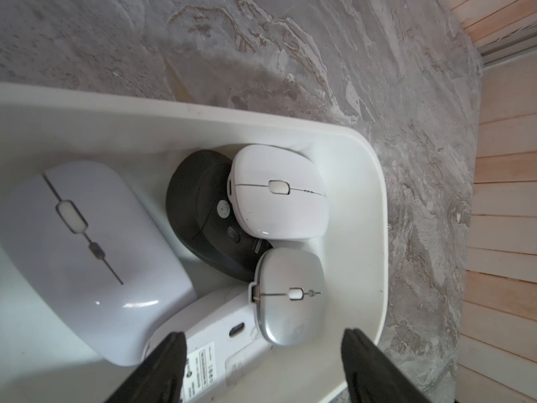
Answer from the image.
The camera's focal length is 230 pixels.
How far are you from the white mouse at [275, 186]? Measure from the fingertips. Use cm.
7.8 cm, roughly.
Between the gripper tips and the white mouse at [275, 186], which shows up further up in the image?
The white mouse at [275, 186] is further up in the image.
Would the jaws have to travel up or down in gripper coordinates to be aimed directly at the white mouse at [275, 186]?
It's up in the gripper's frame.
